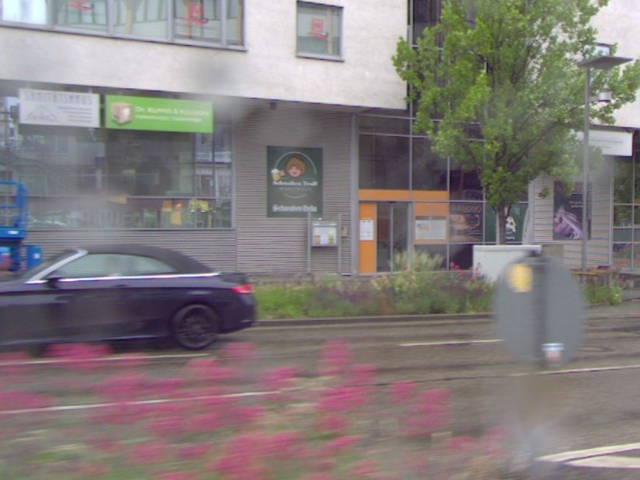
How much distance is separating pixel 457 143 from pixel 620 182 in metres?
17.0

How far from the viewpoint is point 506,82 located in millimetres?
22965

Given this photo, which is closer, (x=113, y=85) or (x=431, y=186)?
(x=113, y=85)

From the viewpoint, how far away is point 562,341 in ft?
12.5

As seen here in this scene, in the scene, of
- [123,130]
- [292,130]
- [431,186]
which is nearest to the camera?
[123,130]

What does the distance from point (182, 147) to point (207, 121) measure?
1973 mm

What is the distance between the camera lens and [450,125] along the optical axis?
22358 mm

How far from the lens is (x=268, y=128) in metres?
25.7

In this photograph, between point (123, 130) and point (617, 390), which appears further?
point (123, 130)

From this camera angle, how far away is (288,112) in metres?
26.0

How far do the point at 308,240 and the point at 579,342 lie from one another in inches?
893

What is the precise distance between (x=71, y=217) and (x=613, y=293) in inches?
624

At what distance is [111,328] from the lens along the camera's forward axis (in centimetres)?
1049

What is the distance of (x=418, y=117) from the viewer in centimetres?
2482

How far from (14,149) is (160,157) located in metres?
4.07

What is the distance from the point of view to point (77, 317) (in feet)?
33.8

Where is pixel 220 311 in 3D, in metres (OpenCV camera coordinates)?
(-1.39, 0.97, 11.12)

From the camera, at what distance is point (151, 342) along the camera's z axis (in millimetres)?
11186

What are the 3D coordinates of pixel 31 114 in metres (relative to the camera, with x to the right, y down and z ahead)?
(-7.73, -3.26, 21.70)

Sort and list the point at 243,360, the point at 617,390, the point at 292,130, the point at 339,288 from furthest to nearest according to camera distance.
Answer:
1. the point at 292,130
2. the point at 339,288
3. the point at 243,360
4. the point at 617,390

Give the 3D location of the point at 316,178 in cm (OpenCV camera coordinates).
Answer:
(-8, -203, 2648)

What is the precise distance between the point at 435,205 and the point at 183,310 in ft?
60.7

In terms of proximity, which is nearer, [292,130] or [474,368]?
[474,368]
